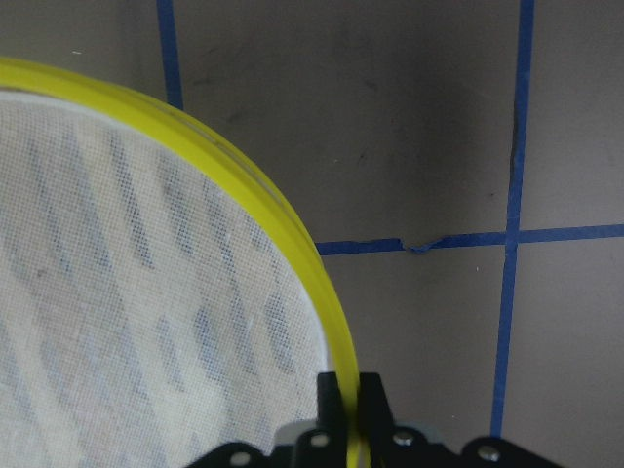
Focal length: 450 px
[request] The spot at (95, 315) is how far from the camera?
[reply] Roughly 0.170 meters.
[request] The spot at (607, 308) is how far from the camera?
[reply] Roughly 0.362 meters.
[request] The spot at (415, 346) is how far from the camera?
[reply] Roughly 0.357 meters.
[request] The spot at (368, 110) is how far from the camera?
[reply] Roughly 0.308 meters.
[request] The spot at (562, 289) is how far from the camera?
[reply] Roughly 0.355 meters.
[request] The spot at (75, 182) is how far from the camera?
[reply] Roughly 0.156 meters.
